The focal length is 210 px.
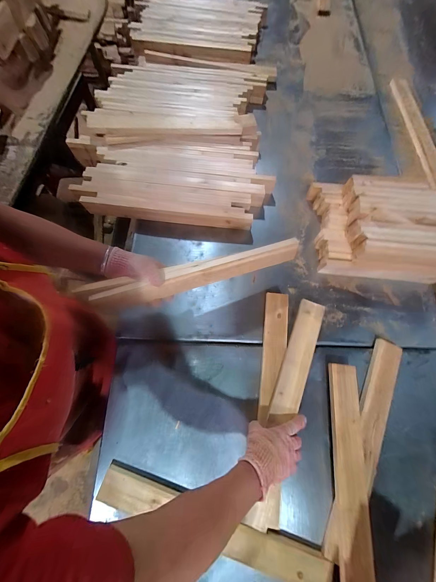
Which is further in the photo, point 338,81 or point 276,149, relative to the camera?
point 338,81

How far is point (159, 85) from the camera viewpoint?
824 millimetres

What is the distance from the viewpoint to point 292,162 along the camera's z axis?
31.21 inches

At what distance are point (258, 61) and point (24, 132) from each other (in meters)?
1.01

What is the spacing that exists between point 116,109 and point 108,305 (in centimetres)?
76.9

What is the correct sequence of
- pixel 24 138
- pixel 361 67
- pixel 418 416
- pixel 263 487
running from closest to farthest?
1. pixel 263 487
2. pixel 418 416
3. pixel 24 138
4. pixel 361 67

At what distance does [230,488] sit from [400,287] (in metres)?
0.70

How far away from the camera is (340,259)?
24.08 inches

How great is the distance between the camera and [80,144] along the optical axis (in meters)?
0.73

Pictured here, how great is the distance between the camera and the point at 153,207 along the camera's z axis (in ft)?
2.10

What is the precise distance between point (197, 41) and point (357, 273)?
3.883 feet

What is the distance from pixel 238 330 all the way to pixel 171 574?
0.42 metres

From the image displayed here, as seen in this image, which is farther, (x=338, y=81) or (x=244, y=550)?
(x=338, y=81)

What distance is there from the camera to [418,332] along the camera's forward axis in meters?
0.61

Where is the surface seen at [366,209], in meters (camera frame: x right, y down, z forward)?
(0.414, -0.225, 0.590)

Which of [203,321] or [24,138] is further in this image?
[24,138]

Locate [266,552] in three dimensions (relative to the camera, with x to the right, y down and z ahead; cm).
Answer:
(10.0, 53.7, 43.7)

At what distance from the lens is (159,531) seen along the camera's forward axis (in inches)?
10.39

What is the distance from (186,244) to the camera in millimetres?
672

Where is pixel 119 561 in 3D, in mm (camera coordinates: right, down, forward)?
(-95, 260, 205)

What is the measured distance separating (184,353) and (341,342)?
0.44 m

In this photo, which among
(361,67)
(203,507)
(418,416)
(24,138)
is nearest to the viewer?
(203,507)

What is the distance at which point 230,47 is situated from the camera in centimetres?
93.3
